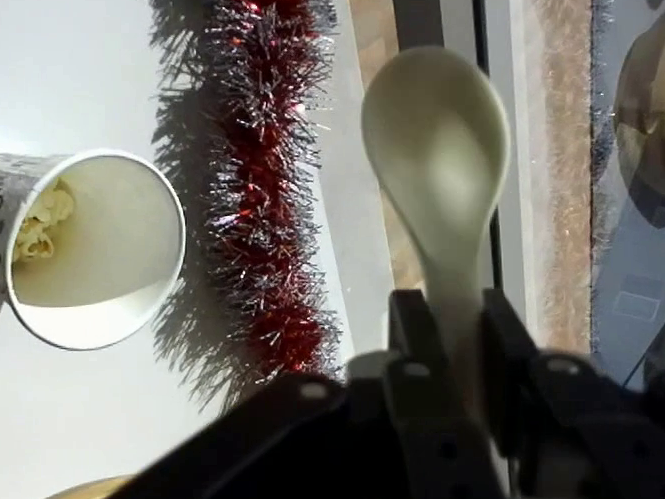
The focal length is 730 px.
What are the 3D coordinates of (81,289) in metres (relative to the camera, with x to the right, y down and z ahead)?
(-0.125, 0.020, 0.363)

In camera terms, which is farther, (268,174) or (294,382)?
(268,174)

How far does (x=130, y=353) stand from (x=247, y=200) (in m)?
0.126

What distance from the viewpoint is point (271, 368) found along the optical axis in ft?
1.802

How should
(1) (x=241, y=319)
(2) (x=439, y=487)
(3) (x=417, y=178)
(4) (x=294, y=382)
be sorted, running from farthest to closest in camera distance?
(1) (x=241, y=319)
(3) (x=417, y=178)
(4) (x=294, y=382)
(2) (x=439, y=487)

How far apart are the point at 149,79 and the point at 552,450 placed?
1.289 feet

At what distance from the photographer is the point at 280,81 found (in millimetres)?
502

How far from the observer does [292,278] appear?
515 mm

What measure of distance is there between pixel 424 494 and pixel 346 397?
0.034 metres

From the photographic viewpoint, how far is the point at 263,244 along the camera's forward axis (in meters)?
0.499

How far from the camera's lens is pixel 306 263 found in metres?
0.516

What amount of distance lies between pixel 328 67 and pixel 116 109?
17.8 centimetres

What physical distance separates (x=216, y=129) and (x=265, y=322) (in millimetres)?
142

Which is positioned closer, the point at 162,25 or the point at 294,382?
the point at 294,382

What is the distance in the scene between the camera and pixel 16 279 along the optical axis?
0.376m

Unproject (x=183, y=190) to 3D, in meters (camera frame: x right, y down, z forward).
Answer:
(-0.100, -0.040, 0.490)

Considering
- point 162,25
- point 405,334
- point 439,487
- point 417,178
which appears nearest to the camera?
point 439,487

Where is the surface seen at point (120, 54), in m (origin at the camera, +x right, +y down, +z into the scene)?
(-0.126, -0.116, 0.434)

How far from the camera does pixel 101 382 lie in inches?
18.18

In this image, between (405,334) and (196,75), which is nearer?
(405,334)

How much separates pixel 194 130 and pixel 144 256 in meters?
0.159

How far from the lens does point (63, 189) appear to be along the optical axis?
370mm

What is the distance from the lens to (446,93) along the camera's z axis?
0.176 m
